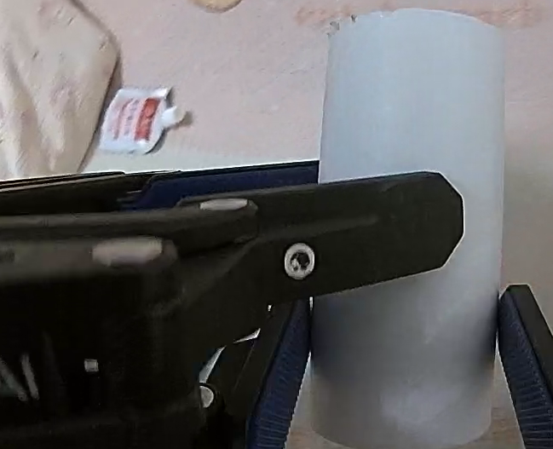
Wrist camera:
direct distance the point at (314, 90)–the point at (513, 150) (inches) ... 7
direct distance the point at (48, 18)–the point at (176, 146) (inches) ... 8
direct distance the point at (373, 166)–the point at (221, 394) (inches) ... 2
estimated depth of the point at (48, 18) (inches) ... 18
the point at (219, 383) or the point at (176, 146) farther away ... point at (176, 146)
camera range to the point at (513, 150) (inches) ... 15
